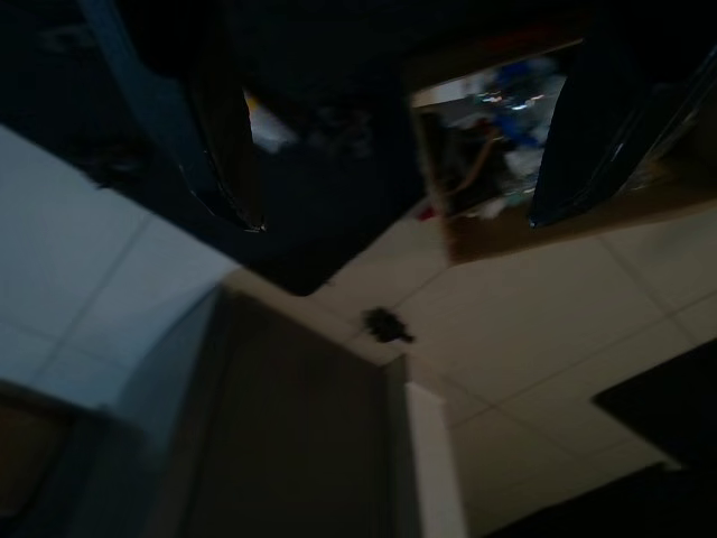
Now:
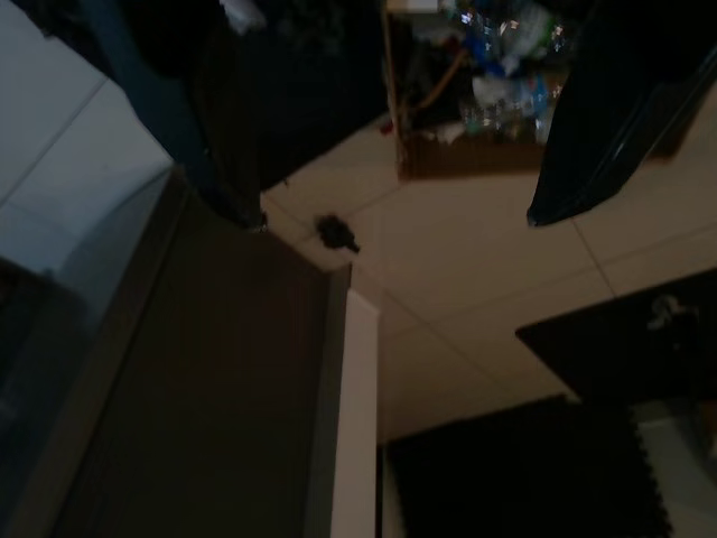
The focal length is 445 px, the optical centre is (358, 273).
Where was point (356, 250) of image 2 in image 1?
[409, 339]
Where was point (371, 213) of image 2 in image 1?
[419, 300]
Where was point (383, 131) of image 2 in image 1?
[421, 218]
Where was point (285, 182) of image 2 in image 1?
[328, 283]
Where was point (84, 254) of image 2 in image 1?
[138, 385]
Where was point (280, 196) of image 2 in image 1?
[325, 297]
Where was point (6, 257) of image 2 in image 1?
[63, 397]
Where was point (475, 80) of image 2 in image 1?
[510, 155]
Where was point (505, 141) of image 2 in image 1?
hidden
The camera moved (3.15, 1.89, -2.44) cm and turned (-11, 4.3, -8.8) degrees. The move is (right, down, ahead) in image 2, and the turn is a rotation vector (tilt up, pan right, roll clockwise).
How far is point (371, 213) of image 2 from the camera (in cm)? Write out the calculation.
Same point in image 1: (419, 300)
Lens distortion: small
Corrected for the turn = (419, 300) rotated by (11, -4.3, 8.8) degrees = (387, 221)
Parallax in x = 387 - 371 = 16 px
Pixels from centre = 387 - 358 = 29 px
Depth = (focal length × move right - pixels from centre × move ahead) / parallax = (445 × 3.15 - 29 × (-2.44)) / 16 = (1401.75 - (-70.76)) / 16 = 1472.51 / 16 = 92.0 cm
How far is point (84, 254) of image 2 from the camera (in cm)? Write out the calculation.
Same point in image 1: (138, 385)
Lens distortion: small
Corrected for the turn = (138, 385) rotated by (11, -4.3, 8.8) degrees = (92, 263)
Parallax in y = 263 - 254 = 9 px, too small to triangulate
Depth ≈ 89.1 cm
